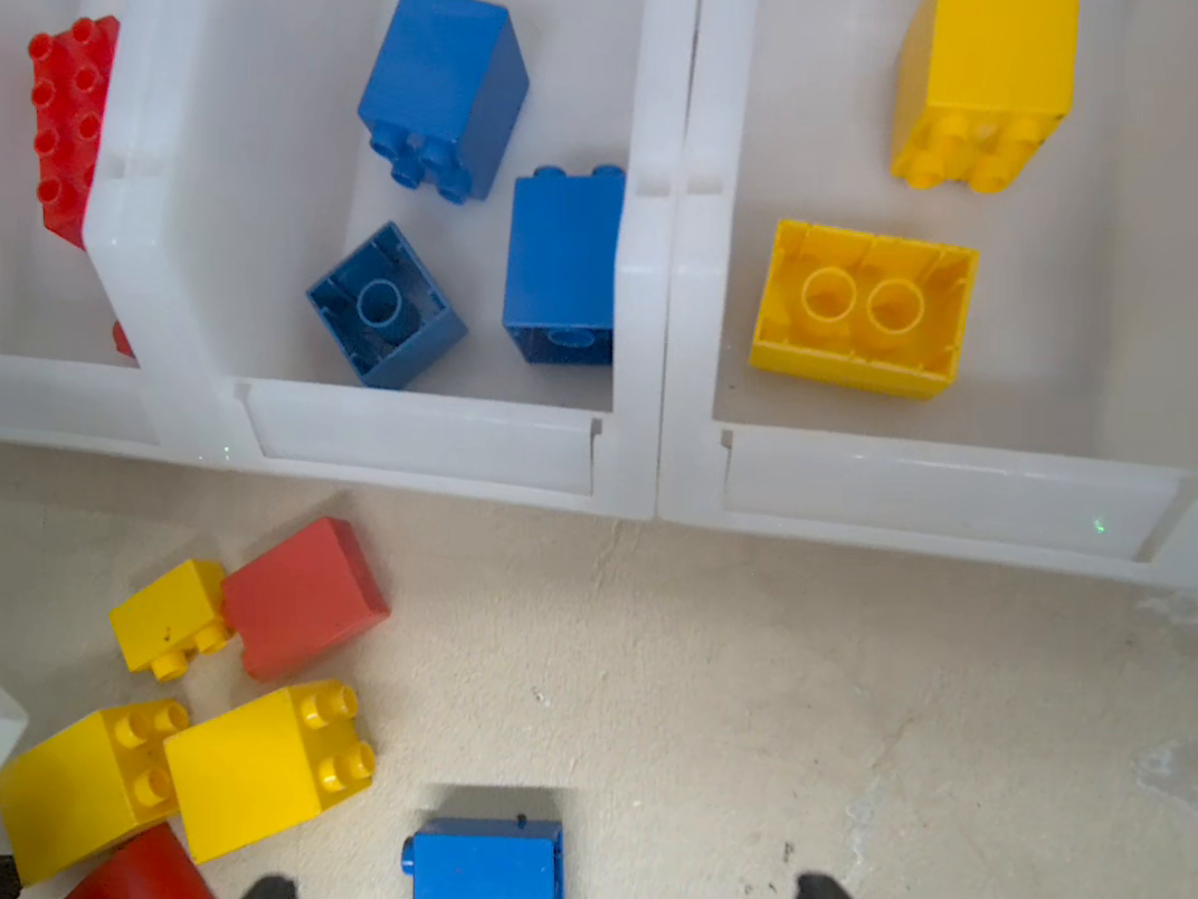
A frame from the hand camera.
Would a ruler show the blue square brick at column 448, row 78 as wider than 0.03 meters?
Yes
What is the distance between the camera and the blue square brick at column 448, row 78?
Roughly 20.7 centimeters.
